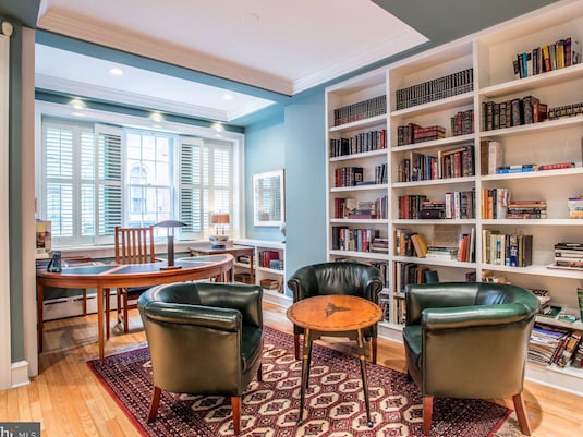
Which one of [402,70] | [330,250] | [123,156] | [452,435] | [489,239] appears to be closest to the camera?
[452,435]

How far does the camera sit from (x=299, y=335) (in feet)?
9.95

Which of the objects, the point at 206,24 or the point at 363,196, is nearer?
the point at 206,24

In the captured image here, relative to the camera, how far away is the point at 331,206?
414 centimetres

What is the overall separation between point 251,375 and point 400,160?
8.00ft

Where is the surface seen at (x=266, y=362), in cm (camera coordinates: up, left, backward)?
(-121, 20, -303)

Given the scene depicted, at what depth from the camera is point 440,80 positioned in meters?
3.14

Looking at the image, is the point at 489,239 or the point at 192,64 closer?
the point at 489,239

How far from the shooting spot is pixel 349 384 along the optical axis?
2.57 metres

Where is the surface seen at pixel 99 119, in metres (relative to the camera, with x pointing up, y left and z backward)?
(1.33, 2.56, -4.94)

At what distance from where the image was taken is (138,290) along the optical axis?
3932 millimetres

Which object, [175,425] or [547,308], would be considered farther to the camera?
[547,308]

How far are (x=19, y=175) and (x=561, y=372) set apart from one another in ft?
13.8

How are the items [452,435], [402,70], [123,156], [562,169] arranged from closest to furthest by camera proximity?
[452,435], [562,169], [402,70], [123,156]

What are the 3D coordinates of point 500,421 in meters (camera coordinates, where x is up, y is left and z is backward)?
(-1.21, -1.26, -2.07)

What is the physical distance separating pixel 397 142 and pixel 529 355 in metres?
2.13

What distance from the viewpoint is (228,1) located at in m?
2.65

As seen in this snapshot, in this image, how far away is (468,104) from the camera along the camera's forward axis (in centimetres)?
311

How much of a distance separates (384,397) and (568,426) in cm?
107

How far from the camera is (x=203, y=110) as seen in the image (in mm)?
5638

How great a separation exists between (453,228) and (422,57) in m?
1.61

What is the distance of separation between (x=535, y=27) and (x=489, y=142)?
0.91m

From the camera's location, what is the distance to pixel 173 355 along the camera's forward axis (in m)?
2.09
